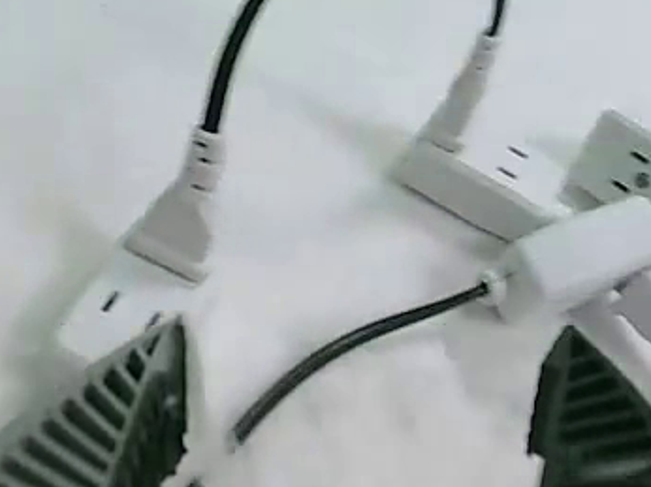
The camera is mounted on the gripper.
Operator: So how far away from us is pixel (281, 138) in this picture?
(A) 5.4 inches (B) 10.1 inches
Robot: B
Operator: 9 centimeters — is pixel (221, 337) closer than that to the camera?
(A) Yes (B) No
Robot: B
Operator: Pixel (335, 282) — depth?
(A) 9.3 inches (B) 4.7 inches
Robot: A
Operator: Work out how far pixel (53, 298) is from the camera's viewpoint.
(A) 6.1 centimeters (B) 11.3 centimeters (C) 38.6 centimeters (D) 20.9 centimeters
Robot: D
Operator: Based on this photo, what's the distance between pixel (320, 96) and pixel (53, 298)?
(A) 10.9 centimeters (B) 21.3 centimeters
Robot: A
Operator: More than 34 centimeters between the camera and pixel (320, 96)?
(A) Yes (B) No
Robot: B
